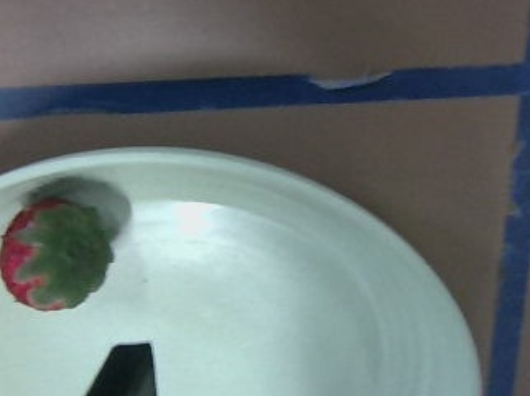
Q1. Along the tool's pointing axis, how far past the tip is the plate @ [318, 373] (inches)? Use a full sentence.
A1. The plate @ [318, 373] lies ahead of the gripper tips, along the gripper axis, by 3.8 in.

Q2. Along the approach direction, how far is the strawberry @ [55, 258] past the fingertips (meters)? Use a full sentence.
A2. Depth-wise, along the approach, the strawberry @ [55, 258] lies in front of the fingers by 0.050 m.

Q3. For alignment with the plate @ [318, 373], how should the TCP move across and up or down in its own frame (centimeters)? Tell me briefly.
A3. Move 1.7 cm left and 5.0 cm down.

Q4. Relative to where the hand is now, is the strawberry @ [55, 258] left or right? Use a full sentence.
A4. To center on the strawberry @ [55, 258], the arm must translate left.

